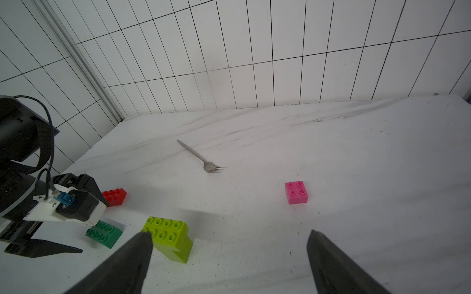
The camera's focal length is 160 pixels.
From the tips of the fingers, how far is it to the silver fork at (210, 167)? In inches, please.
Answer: About 12.6 in from the silver fork at (210, 167).
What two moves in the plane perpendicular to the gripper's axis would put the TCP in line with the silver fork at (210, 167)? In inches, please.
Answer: Move the gripper 2.0 in to the left and 5.5 in down.
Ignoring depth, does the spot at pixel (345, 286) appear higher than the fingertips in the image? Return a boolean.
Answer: False.
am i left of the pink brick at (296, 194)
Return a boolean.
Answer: True
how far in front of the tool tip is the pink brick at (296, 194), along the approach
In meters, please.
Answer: The pink brick at (296, 194) is 0.163 m ahead.
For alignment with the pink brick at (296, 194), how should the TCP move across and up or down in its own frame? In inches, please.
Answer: To line the gripper up with the pink brick at (296, 194) in its own frame, it should move 4.6 in to the right and 4.4 in down.
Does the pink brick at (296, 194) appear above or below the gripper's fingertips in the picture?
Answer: In the picture, the pink brick at (296, 194) is above the gripper's fingertips.
